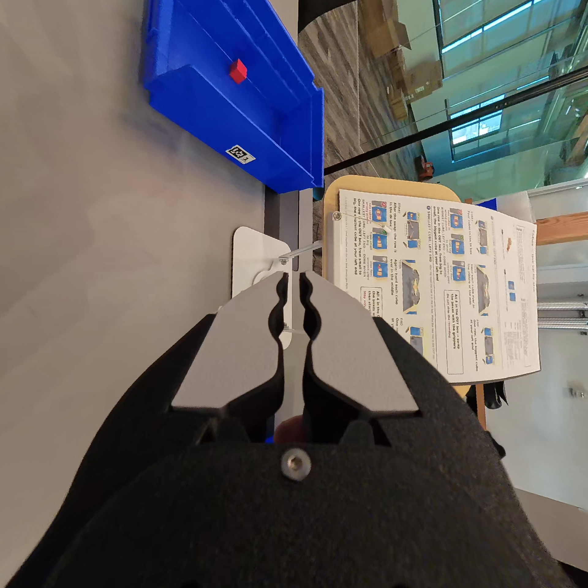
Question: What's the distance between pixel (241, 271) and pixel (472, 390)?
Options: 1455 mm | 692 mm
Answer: 1455 mm

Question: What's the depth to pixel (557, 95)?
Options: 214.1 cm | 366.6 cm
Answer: 366.6 cm

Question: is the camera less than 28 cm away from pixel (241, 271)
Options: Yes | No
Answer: No

